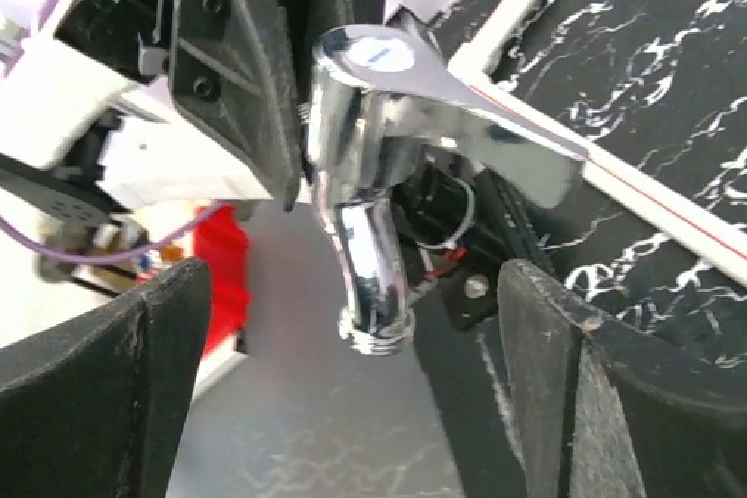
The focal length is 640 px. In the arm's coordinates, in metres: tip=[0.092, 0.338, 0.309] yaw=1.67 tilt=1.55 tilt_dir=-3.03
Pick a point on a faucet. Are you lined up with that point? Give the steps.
Faucet: at (395, 108)
Going straight down, the gripper lands at: (393, 292)
Error right in the picture: about 0.030 m
Error up in the picture: about 0.021 m
Picture right, in the arm's axes = (cos(yaw), sin(yaw)) = (cos(1.67), sin(1.67)) = (-0.099, 0.995)
Picture up, in the arm's axes = (-sin(yaw), cos(yaw)) = (-0.995, -0.099)
Move = error right * picture right + error up * picture up = 0.030 * (-0.099, 0.995) + 0.021 * (-0.995, -0.099) = (-0.024, 0.028) m
Goal = tip + move = (0.092, 0.338) + (-0.024, 0.028) = (0.068, 0.366) m
Distance to move = sqrt((-0.024)^2 + 0.028^2) = 0.037 m
Lined up (within 0.02 m)? 0.037 >= 0.02, so no
